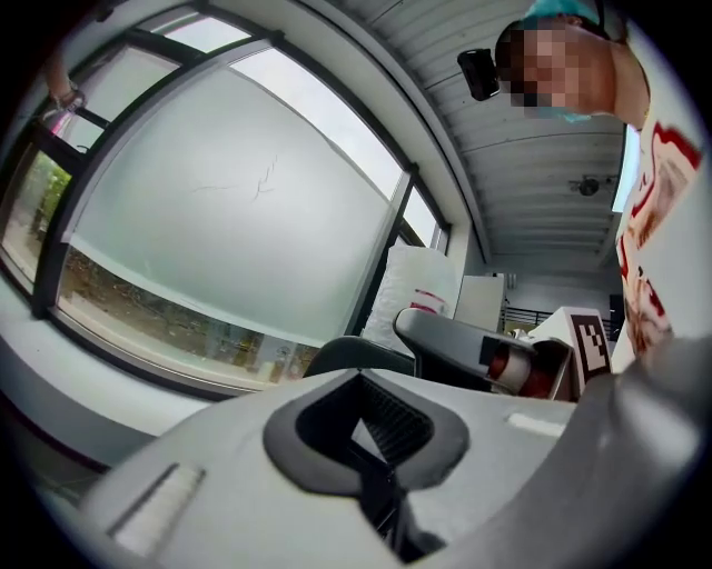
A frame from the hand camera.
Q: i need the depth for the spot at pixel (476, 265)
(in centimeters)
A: 194.2 cm
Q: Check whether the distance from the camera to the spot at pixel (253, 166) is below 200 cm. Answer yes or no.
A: Yes
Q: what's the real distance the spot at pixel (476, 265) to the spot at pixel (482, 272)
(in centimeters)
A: 45.6 cm
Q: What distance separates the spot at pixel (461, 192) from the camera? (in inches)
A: 56.9 in
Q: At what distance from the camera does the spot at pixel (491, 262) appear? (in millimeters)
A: 2321 mm
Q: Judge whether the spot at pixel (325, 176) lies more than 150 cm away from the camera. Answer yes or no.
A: No
